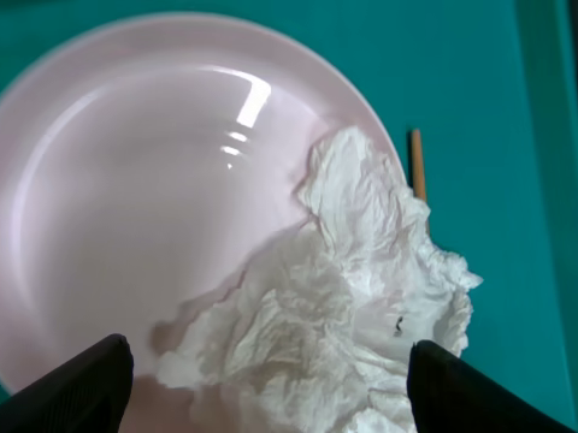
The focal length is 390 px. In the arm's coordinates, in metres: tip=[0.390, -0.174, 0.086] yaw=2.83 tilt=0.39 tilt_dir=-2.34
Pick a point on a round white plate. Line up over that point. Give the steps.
Round white plate: at (133, 172)
Where the gripper would land: (234, 268)
Offset right in the image ≈ -0.045 m
Offset up in the image ≈ 0.044 m
Image right, in the arm's axes = (cos(yaw), sin(yaw)) = (cos(2.83), sin(2.83)) = (-0.952, 0.307)
Image up, in the arm's axes = (-sin(yaw), cos(yaw)) = (-0.307, -0.952)
Move = offset right · image right + offset up · image up = -0.045 · (-0.952, 0.307) + 0.044 · (-0.307, -0.952) = (0.029, -0.056) m
New position = tip + move = (0.390, -0.174) + (0.029, -0.056) = (0.419, -0.230) m
Length of the move = √(0.029² + (-0.056)²) = 0.063 m
Lined up already (within 0.02 m)? 0.063 ≥ 0.02, so no
